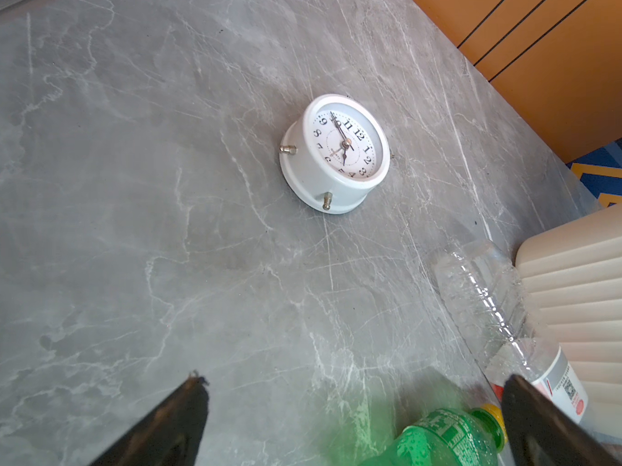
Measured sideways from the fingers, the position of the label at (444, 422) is 0.065 m right.
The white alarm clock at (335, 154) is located 0.182 m from the end effector's fingertips.
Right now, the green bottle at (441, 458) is 0.147 m from the gripper tips.
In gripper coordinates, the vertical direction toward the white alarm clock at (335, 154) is up.
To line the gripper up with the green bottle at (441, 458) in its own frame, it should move 0.056 m right and 0.127 m down.
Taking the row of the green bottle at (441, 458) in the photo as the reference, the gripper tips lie above it.
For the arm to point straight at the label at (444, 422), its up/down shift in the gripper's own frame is 0.132 m down.
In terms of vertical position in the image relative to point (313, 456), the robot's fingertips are further up.
